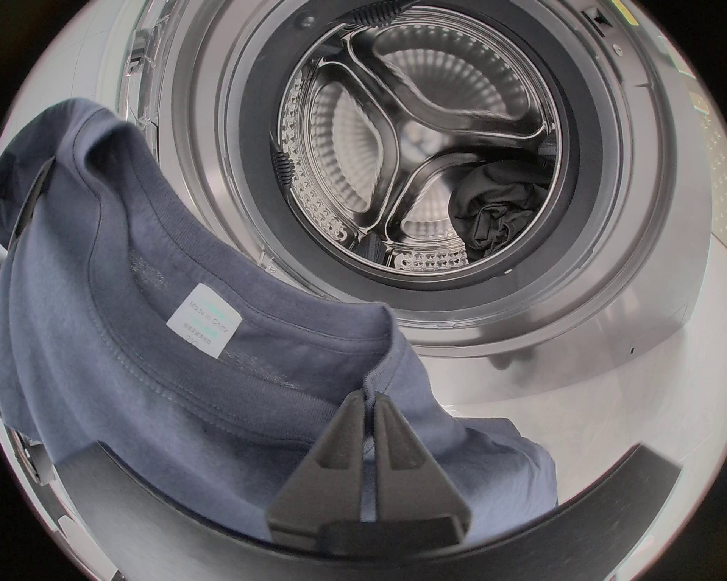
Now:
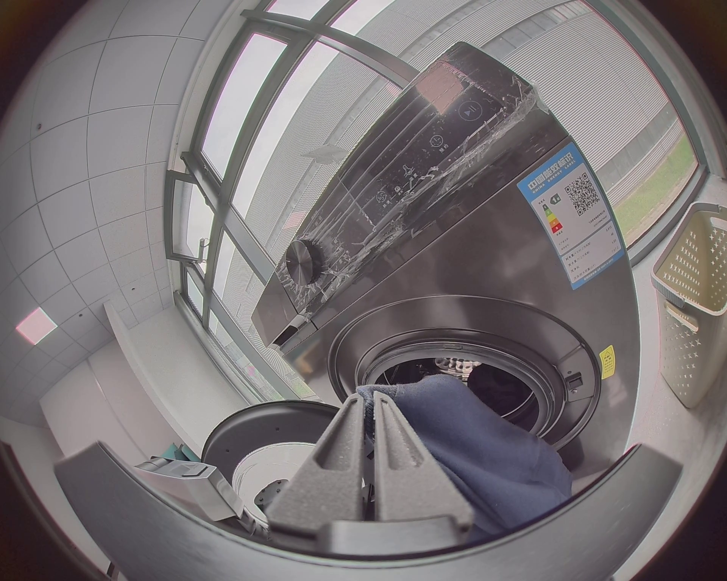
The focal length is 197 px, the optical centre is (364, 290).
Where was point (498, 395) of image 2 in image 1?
[502, 215]
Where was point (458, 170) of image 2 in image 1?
out of view
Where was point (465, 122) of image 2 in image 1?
out of view
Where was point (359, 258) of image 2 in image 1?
out of view
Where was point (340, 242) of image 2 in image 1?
out of view
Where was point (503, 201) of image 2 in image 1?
out of view
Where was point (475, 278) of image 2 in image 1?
out of view
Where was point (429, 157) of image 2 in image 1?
out of view
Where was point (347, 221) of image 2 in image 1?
out of view
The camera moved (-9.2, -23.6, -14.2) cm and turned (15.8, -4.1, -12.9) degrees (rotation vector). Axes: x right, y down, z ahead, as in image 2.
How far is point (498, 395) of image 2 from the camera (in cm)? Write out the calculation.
In image 1: (502, 215)
Lens distortion: too large to triangulate
Estimated depth ≈ 35.9 cm
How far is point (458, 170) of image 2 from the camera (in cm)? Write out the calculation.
In image 1: out of view, so can't triangulate
Estimated depth ≈ 13.0 cm
